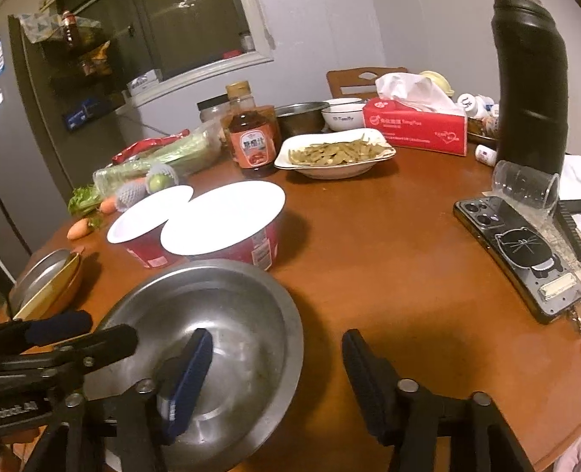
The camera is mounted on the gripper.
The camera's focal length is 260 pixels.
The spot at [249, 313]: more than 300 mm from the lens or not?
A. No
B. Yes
A

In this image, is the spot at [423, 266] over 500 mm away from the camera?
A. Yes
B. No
B

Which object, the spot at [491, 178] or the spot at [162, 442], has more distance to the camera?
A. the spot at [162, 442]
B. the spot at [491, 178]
B

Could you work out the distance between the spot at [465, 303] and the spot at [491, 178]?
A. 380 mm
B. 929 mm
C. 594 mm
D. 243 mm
D

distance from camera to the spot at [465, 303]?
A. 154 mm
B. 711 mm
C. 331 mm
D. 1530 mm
A

